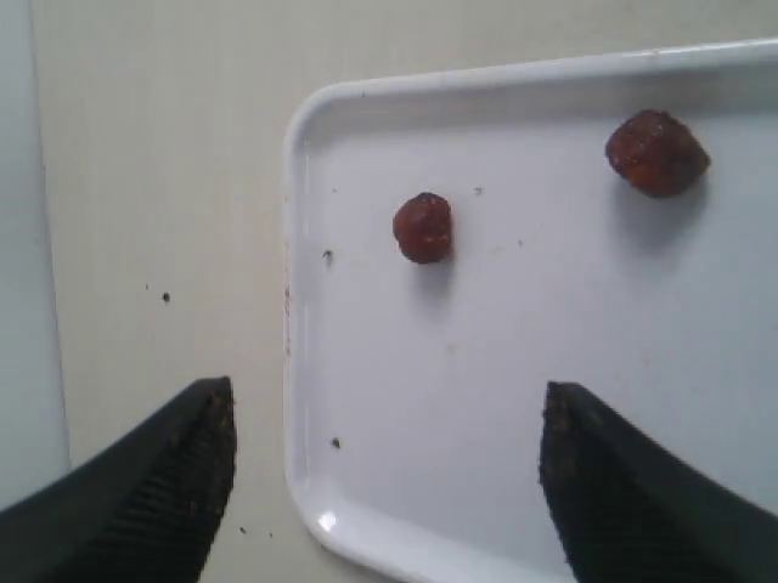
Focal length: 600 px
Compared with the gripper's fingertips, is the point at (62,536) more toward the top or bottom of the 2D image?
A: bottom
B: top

A

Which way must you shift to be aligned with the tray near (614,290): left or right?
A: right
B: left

A

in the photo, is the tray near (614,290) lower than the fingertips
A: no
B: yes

A

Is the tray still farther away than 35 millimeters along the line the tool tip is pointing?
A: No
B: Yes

B

